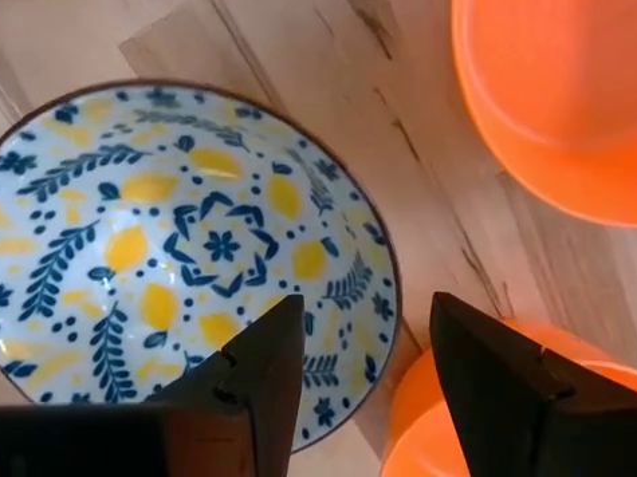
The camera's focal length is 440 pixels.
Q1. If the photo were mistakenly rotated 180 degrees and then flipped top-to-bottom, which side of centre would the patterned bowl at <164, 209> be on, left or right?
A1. right

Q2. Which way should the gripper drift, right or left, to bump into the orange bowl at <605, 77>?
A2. right

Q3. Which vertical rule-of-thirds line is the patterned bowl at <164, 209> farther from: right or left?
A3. right

